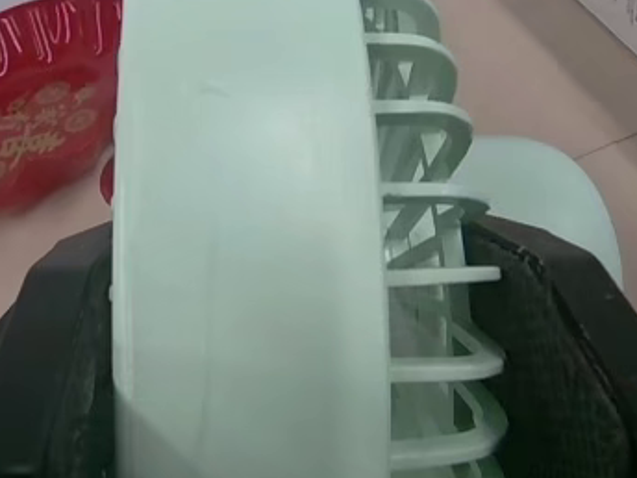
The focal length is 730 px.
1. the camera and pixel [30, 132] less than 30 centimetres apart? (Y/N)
N
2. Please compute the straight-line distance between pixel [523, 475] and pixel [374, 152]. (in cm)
~3.7 centimetres
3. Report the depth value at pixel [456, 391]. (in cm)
7.9 centimetres from the camera.
